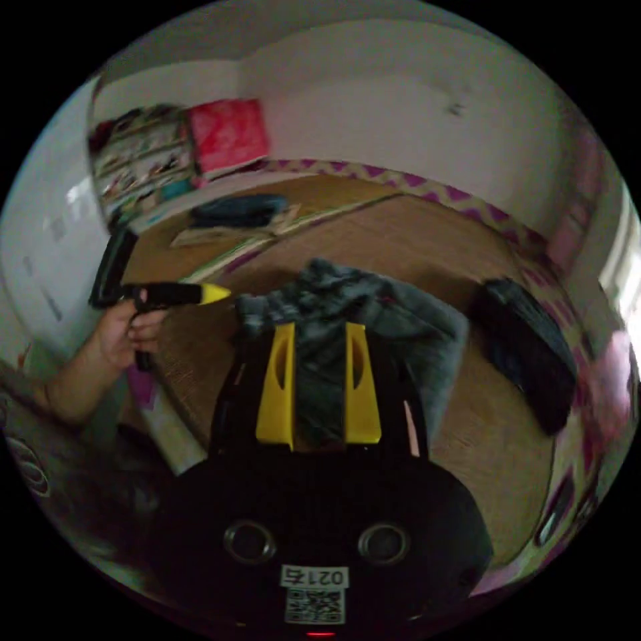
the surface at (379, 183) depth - 146 centimetres
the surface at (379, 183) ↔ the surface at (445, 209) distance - 66 centimetres
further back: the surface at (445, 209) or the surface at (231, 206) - the surface at (445, 209)
